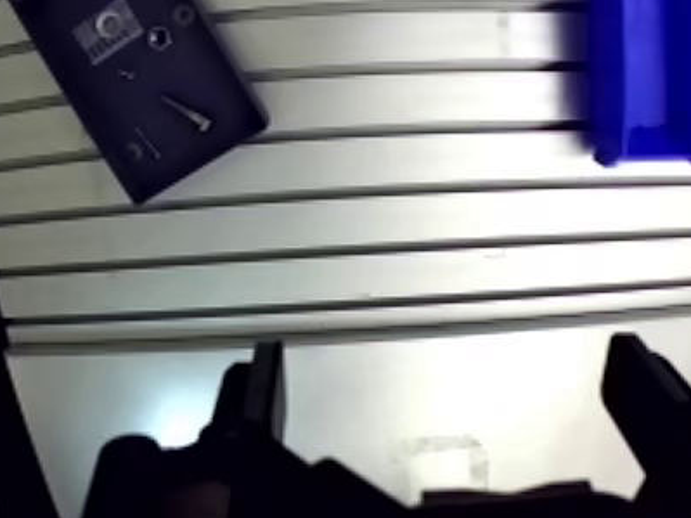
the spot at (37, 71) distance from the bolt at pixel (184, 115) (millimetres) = 137
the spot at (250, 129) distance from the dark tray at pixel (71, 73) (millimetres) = 156
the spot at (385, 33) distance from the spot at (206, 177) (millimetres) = 184
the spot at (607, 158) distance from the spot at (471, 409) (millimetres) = 263
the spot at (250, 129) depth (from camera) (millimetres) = 507
